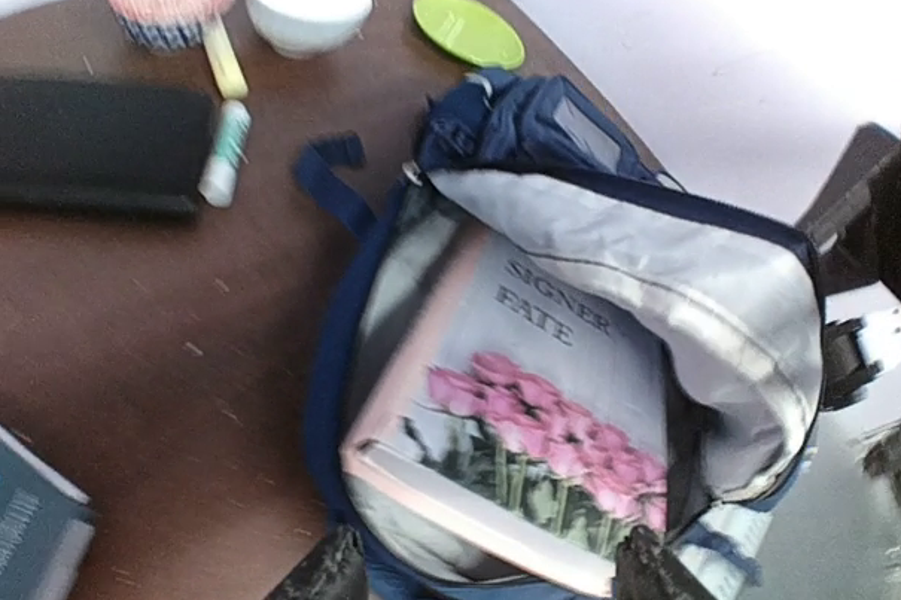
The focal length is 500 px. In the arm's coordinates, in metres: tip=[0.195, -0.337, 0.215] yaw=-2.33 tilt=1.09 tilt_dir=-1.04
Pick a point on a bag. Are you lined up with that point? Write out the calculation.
Bag: pixel (568, 192)
Where the gripper would land, going straight down: (318, 565)
Error right in the picture ≈ 0.040 m
Error up in the picture ≈ 0.132 m
Picture right, in the arm's axes = (cos(yaw), sin(yaw)) = (cos(-2.33), sin(-2.33)) = (-0.688, -0.725)
Picture up, in the arm's axes = (-sin(yaw), cos(yaw)) = (0.725, -0.688)
Move = error right * picture right + error up * picture up = 0.040 * (-0.688, -0.725) + 0.132 * (0.725, -0.688) = (0.068, -0.120) m
Goal = tip + move = (0.195, -0.337) + (0.068, -0.120) = (0.263, -0.457) m
Length of the move = sqrt(0.068^2 + (-0.120)^2) = 0.138 m
Lined up (within 0.02 m)? 0.138 >= 0.02, so no
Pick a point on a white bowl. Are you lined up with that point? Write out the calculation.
White bowl: pixel (306, 24)
Where the gripper would land, going straight down: (318, 565)
Error right in the picture ≈ -0.109 m
Error up in the picture ≈ 0.382 m
Picture right, in the arm's axes = (cos(yaw), sin(yaw)) = (cos(-2.33), sin(-2.33)) = (-0.688, -0.725)
Picture up, in the arm's axes = (-sin(yaw), cos(yaw)) = (0.725, -0.688)
Move = error right * picture right + error up * picture up = -0.109 * (-0.688, -0.725) + 0.382 * (0.725, -0.688) = (0.352, -0.184) m
Goal = tip + move = (0.195, -0.337) + (0.352, -0.184) = (0.547, -0.521) m
Length of the move = sqrt(0.352^2 + (-0.184)^2) = 0.397 m
Lined up (within 0.02 m)? 0.397 >= 0.02, so no
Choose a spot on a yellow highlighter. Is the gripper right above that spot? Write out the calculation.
Yellow highlighter: pixel (224, 61)
Where the gripper would land, going straight down: (318, 565)
Error right in the picture ≈ -0.167 m
Error up in the picture ≈ 0.353 m
Picture right, in the arm's axes = (cos(yaw), sin(yaw)) = (cos(-2.33), sin(-2.33)) = (-0.688, -0.725)
Picture up, in the arm's axes = (-sin(yaw), cos(yaw)) = (0.725, -0.688)
Move = error right * picture right + error up * picture up = -0.167 * (-0.688, -0.725) + 0.353 * (0.725, -0.688) = (0.371, -0.122) m
Goal = tip + move = (0.195, -0.337) + (0.371, -0.122) = (0.566, -0.459) m
Length of the move = sqrt(0.371^2 + (-0.122)^2) = 0.391 m
Lined up (within 0.02 m)? 0.391 >= 0.02, so no
